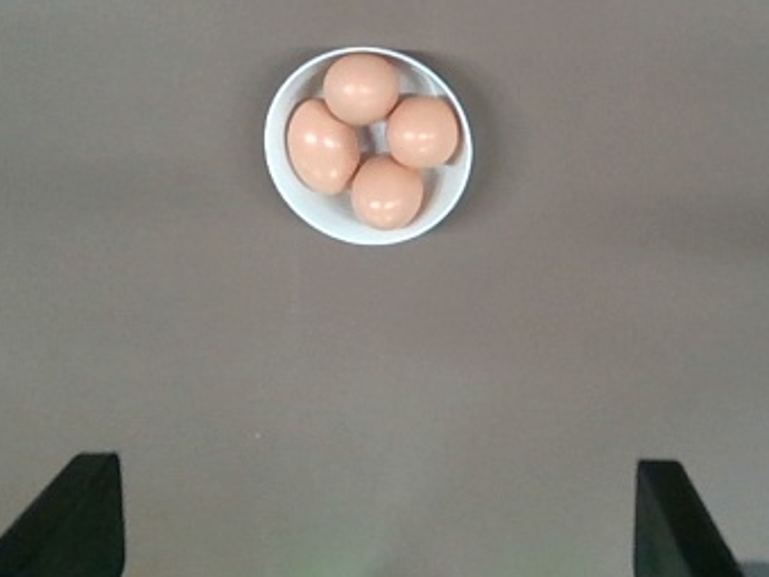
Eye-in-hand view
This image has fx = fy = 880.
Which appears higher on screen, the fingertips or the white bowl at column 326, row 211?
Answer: The white bowl at column 326, row 211
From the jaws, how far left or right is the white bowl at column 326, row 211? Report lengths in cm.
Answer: 5.6 cm left
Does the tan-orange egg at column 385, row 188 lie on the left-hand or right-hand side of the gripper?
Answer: Left
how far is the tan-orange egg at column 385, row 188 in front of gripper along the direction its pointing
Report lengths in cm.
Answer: 33.9 cm
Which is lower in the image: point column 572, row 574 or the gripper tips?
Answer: Point column 572, row 574
